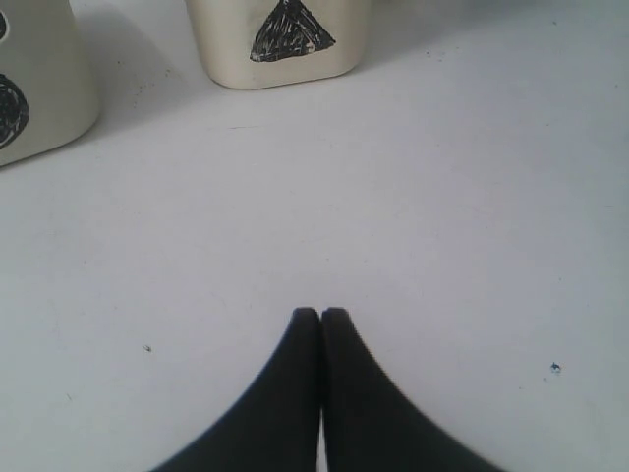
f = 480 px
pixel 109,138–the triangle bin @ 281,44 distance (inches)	6
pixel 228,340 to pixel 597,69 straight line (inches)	17
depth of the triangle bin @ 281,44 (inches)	16
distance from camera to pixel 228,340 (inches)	10
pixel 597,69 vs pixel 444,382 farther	pixel 597,69
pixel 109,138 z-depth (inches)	16
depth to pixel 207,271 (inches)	11
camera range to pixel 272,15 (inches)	16
